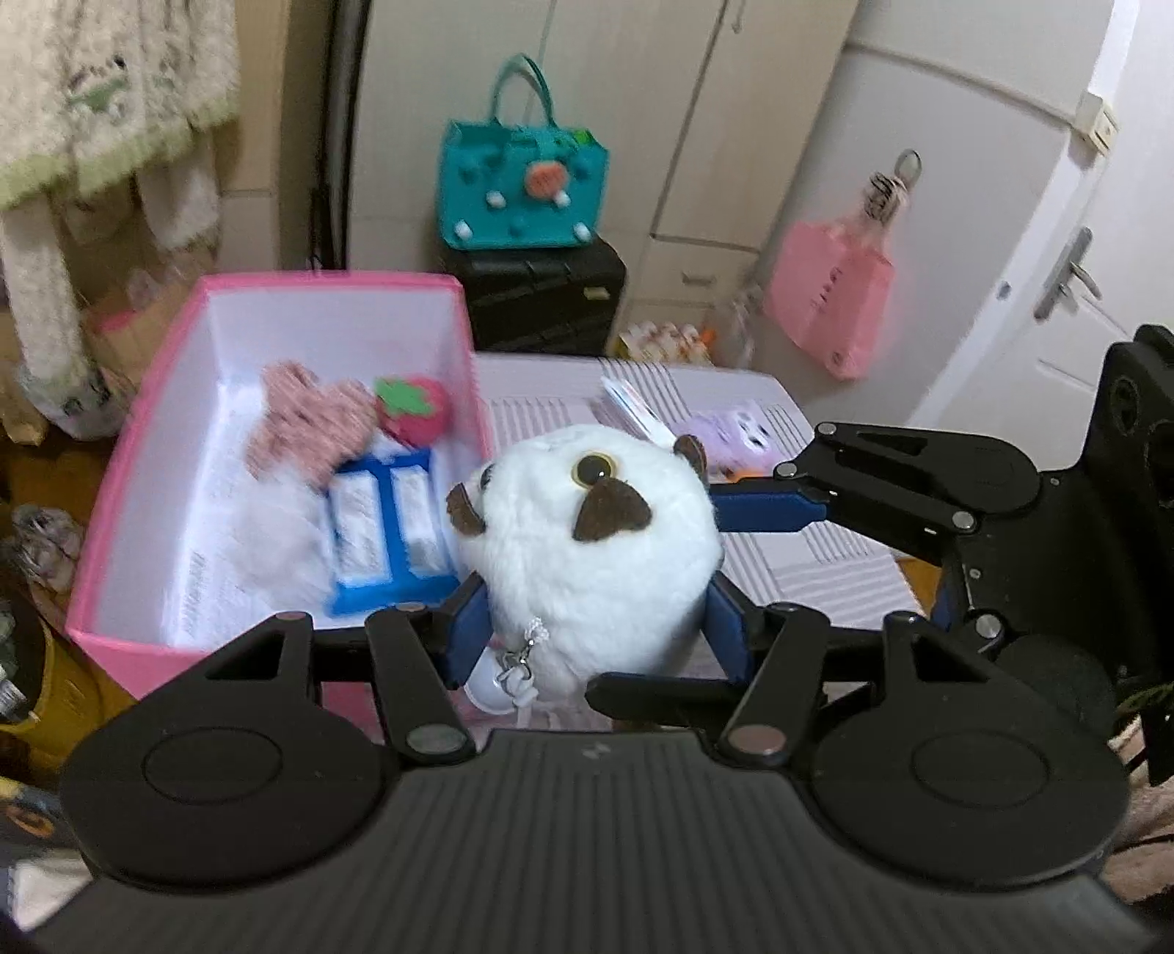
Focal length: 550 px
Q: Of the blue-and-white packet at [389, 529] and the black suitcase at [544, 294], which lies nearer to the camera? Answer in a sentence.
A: Of the blue-and-white packet at [389, 529] and the black suitcase at [544, 294], the shallower in depth is the blue-and-white packet.
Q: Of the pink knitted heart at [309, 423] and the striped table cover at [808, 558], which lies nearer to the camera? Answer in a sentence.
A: Of the pink knitted heart at [309, 423] and the striped table cover at [808, 558], the shallower in depth is the pink knitted heart.
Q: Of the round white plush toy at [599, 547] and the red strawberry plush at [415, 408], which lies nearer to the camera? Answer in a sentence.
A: Of the round white plush toy at [599, 547] and the red strawberry plush at [415, 408], the shallower in depth is the round white plush toy.
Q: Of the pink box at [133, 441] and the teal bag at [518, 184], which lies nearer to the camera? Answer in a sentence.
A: Of the pink box at [133, 441] and the teal bag at [518, 184], the shallower in depth is the pink box.
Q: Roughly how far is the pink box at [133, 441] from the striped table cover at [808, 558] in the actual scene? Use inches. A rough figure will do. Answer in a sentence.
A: The real-world distance between the pink box at [133, 441] and the striped table cover at [808, 558] is approximately 19 in.
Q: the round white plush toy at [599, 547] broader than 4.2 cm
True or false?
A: True
